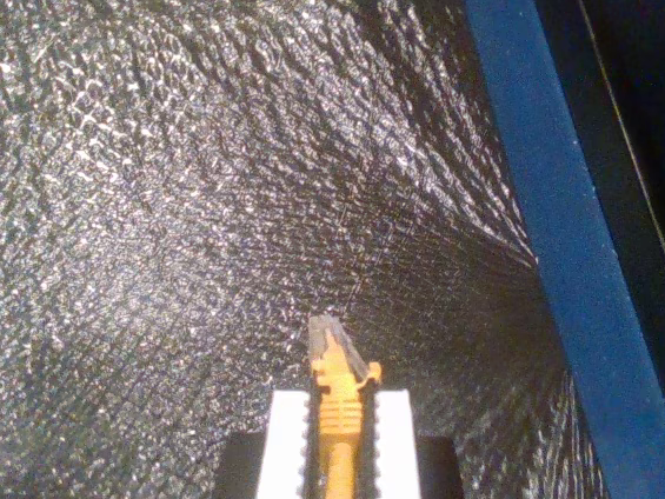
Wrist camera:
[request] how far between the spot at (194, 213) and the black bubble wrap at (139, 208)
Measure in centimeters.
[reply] roughly 2.7 cm
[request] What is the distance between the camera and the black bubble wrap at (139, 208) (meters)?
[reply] Around 0.359 m.
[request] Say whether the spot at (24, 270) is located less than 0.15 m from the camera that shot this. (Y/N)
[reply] N
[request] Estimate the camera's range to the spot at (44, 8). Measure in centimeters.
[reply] Its depth is about 37.1 cm.
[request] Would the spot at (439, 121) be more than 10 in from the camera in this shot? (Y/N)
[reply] Y
